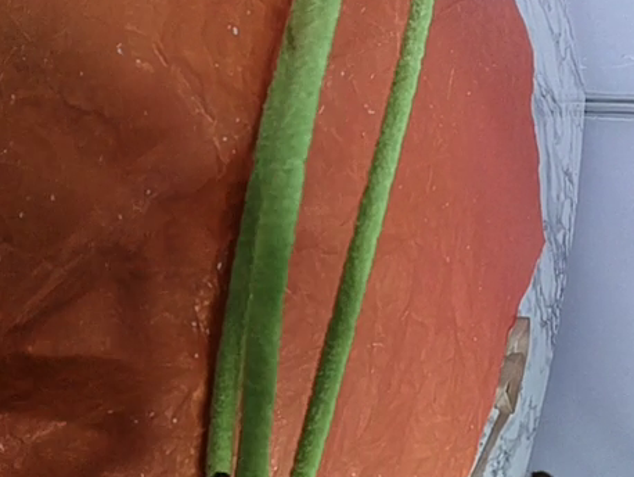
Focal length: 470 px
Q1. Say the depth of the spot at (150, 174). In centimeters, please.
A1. About 10.1 centimeters

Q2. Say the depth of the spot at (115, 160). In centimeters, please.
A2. About 9.4 centimeters

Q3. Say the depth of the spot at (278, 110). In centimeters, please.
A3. About 12.1 centimeters

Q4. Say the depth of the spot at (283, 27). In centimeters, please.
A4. About 12.8 centimeters

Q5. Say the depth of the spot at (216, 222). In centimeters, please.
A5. About 11.7 centimeters

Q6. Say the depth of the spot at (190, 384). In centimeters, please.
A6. About 11.2 centimeters

